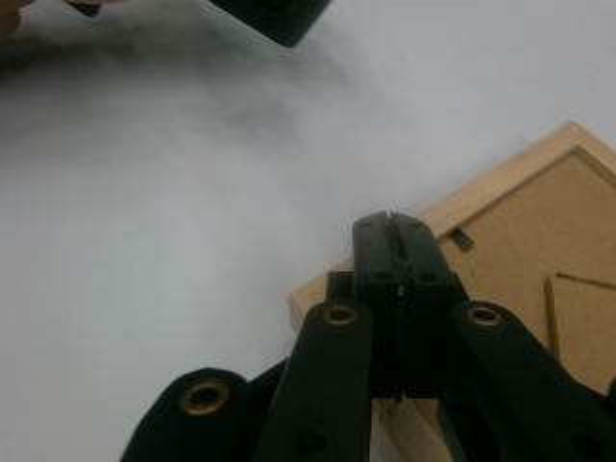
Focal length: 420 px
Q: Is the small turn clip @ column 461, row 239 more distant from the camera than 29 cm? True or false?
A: False.
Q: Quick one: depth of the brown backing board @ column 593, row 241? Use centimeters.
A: Approx. 14.4 cm.
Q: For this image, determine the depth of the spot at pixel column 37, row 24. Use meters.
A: Approx. 0.203 m.
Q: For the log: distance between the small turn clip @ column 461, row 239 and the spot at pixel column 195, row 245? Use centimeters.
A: Approx. 9.0 cm.
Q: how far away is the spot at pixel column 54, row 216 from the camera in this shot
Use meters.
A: Approx. 0.149 m.
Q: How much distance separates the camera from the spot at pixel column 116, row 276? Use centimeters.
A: Approx. 13.9 cm.
